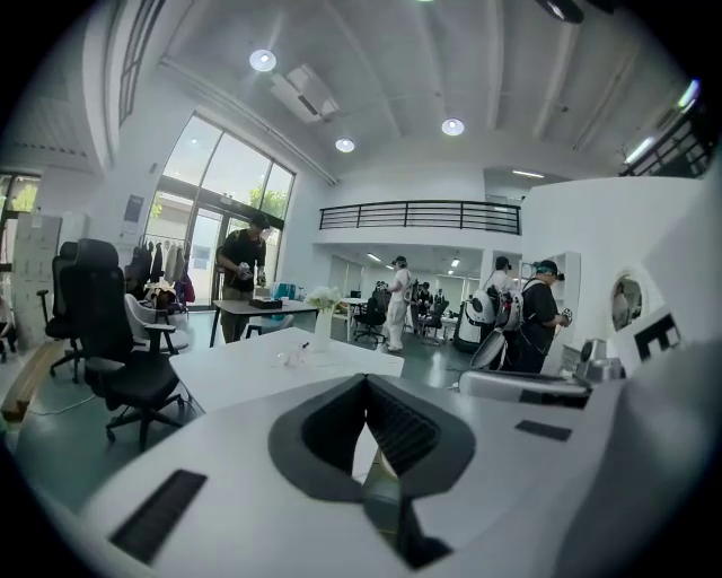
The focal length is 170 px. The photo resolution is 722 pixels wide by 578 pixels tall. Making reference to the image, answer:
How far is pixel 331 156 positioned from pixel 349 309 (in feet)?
18.589

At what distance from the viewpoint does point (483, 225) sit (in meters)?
3.638

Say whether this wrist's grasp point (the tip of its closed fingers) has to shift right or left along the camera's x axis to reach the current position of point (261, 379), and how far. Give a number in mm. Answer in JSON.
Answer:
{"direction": "left", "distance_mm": 327}

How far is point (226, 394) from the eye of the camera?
0.347 metres

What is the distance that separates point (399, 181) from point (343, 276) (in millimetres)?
4349

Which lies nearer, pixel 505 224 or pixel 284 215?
pixel 505 224

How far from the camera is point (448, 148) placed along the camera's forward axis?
378.1 centimetres

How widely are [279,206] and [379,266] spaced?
196.28 inches

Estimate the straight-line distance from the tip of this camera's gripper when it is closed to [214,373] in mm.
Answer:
610

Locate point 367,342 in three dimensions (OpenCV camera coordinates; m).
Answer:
(0.105, 0.989, 3.089)

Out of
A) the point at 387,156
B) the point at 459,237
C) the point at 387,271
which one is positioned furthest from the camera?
the point at 387,271

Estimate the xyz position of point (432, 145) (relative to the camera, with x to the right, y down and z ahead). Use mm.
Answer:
(2107, -4294, 3941)

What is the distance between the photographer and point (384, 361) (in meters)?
0.754

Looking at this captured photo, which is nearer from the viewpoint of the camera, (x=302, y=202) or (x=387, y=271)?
(x=302, y=202)

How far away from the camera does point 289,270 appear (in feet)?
16.105

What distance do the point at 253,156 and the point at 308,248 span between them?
3.242 meters

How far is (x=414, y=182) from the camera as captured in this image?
4.343 meters

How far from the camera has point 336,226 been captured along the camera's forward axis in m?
5.418

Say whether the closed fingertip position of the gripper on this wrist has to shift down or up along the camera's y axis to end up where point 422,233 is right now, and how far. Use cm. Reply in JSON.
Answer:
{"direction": "up", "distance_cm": 152.4}

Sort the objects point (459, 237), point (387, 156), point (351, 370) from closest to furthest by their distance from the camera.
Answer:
point (351, 370) → point (459, 237) → point (387, 156)

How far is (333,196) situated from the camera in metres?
5.546

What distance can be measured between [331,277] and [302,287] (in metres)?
1.483

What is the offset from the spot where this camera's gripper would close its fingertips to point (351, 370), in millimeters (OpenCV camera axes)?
(-48, 269, 526)

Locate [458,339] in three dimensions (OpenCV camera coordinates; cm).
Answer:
(201.0, 103.1, 318.4)

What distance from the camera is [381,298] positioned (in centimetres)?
340.9

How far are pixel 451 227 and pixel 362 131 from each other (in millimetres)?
3944

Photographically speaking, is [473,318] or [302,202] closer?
[473,318]
